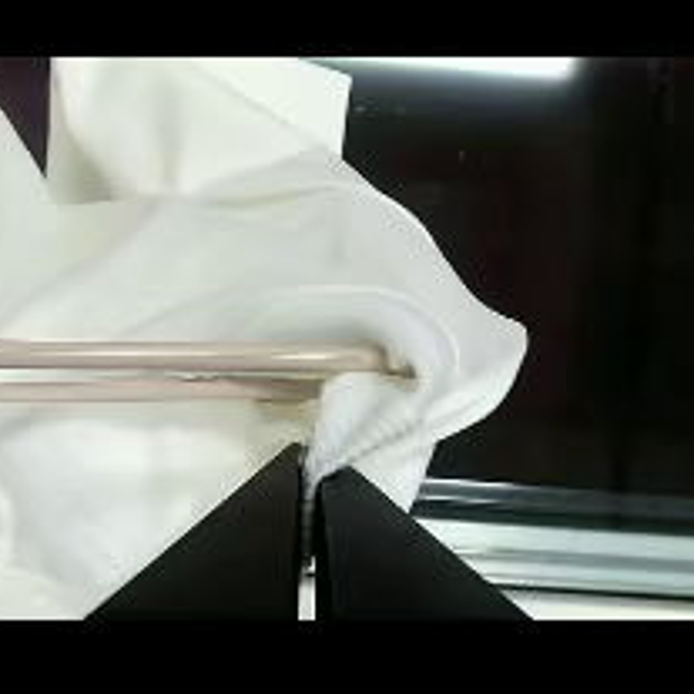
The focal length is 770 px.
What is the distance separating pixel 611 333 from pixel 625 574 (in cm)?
15.6

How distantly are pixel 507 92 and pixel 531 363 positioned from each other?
0.166 m

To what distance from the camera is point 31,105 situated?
451mm

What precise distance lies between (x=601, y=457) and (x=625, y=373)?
55mm

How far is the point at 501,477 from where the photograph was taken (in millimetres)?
492

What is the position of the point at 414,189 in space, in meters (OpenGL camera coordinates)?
(0.041, 0.096, -0.476)

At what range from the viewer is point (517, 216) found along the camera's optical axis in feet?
1.586

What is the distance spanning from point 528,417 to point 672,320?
0.109 meters

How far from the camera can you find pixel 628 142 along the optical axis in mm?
491

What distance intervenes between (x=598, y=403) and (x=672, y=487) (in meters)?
0.073

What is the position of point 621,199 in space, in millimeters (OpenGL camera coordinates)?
(169, 91, -491)

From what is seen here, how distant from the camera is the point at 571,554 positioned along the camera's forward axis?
498 mm

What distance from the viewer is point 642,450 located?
50.0 cm

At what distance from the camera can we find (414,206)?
1.561 ft

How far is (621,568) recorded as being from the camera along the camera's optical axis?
50.1 cm

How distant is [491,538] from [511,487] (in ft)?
0.114

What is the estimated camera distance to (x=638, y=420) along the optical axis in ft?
1.636

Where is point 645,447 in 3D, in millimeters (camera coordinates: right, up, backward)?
(190, -64, -500)
